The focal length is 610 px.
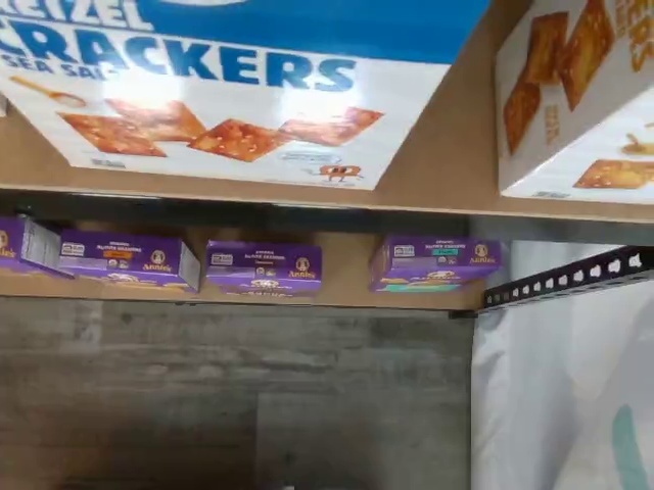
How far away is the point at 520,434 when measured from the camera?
96.2cm

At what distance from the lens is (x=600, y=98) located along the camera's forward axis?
0.206 metres

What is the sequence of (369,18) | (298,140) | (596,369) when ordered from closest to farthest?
(369,18), (298,140), (596,369)

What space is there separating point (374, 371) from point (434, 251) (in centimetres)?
31.7

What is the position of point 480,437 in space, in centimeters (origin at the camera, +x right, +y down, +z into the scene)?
(22.4, 28.0, 95.5)

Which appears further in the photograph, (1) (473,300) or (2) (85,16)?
(1) (473,300)

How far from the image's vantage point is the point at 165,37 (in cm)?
16.3

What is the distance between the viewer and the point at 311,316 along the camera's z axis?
101.2 centimetres

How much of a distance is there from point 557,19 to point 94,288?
0.827 m

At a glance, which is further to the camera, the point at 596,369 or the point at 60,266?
the point at 596,369

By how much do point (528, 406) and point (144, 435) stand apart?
0.598 m

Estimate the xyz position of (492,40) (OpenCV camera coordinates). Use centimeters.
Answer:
(8.0, -11.0, 31.7)

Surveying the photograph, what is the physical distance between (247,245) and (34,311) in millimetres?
444

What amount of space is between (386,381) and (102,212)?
73.9cm

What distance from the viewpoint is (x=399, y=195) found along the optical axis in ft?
0.983

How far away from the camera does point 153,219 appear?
1.114ft

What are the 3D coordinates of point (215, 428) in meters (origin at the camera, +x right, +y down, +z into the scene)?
(-0.189, 0.270, 0.969)

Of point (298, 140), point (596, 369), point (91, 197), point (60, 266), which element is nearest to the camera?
point (298, 140)

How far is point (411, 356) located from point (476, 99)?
0.746 meters

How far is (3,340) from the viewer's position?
3.163ft

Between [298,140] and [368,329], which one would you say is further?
[368,329]

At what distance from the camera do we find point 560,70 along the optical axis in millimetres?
236

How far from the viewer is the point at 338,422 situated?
3.242ft
